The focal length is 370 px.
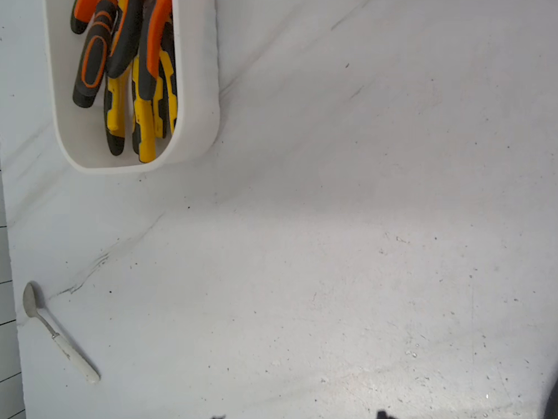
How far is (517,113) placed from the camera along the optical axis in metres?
0.24

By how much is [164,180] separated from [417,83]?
0.864 feet

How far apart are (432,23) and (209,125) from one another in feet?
0.64

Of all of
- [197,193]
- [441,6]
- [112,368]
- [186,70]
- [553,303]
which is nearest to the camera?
[553,303]

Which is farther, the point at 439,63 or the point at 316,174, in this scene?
the point at 316,174

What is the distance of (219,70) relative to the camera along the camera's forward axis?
1.174 feet

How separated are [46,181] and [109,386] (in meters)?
0.26

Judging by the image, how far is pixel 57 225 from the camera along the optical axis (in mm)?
502

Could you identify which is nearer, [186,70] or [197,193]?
[186,70]

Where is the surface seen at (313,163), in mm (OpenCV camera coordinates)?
(30, -36, 316)

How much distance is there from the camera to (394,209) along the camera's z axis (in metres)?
0.28

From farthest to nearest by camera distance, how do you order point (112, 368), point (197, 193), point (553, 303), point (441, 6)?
point (112, 368) → point (197, 193) → point (441, 6) → point (553, 303)

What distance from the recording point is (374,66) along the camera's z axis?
0.29 m

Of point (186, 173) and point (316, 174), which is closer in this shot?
point (316, 174)

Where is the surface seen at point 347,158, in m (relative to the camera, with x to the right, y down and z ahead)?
(0.056, -0.038, 0.301)

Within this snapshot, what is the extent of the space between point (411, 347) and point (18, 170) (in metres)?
0.54

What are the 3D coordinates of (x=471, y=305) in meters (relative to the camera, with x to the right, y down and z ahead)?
(0.141, 0.065, 0.260)

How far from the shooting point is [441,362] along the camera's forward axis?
0.27 metres

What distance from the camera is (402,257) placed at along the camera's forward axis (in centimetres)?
28.3

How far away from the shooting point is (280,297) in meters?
0.34

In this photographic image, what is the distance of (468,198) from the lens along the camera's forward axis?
0.26m

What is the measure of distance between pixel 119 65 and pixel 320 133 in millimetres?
189

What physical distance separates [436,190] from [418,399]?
0.504 ft
